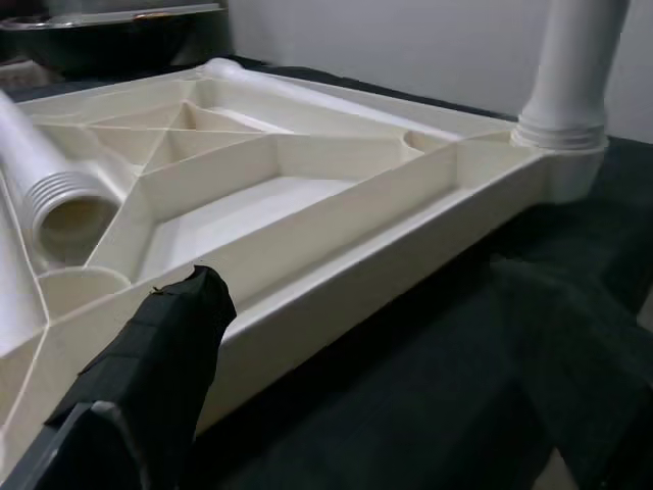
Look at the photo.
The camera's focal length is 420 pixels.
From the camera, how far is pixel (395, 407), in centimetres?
~16.2 centimetres.

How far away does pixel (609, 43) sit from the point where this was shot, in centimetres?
~22.6 centimetres.

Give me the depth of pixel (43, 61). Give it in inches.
~31.8 inches.

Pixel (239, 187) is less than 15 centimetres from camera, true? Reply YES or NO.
NO.

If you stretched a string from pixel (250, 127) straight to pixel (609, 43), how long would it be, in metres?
~0.292 metres.

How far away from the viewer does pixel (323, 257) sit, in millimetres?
~222 millimetres.

